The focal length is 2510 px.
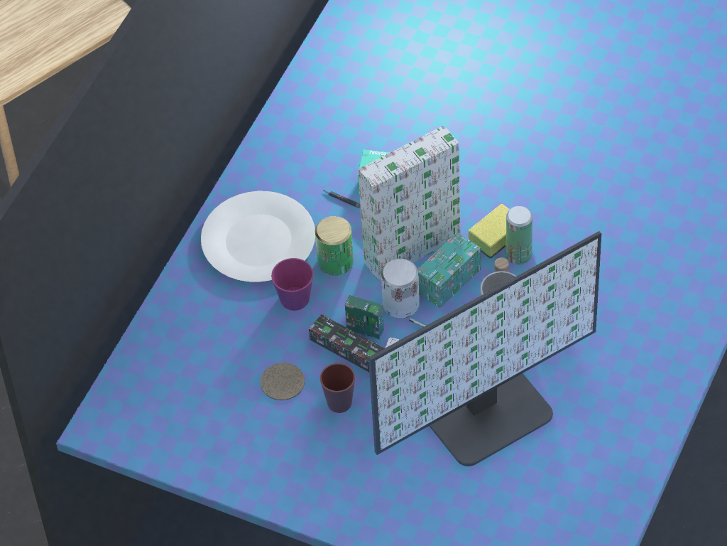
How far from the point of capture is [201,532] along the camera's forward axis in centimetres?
569.8

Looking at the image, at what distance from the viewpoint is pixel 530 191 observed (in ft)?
17.23

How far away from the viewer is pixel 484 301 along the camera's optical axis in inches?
181.44

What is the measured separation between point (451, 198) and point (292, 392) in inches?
20.07

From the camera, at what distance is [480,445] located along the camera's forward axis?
191.54 inches

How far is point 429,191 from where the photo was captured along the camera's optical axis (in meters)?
5.00

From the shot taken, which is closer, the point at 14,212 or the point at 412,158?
the point at 14,212

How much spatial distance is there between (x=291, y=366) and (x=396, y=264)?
29.1 cm

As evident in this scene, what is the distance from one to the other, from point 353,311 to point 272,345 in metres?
0.18

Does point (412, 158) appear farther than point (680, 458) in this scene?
No

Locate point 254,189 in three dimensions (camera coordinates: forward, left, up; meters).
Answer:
(5.283, 0.229, 0.176)

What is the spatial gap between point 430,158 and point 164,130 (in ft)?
1.86

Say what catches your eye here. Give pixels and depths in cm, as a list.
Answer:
- sponge [490,232]: 513.9 cm

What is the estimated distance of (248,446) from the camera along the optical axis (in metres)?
4.90

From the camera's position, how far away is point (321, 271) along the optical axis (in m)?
5.15

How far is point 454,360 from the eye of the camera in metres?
4.70

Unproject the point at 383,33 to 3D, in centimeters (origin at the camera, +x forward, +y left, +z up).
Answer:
(553.3, -4.3, 52.7)

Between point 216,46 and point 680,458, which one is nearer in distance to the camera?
point 216,46
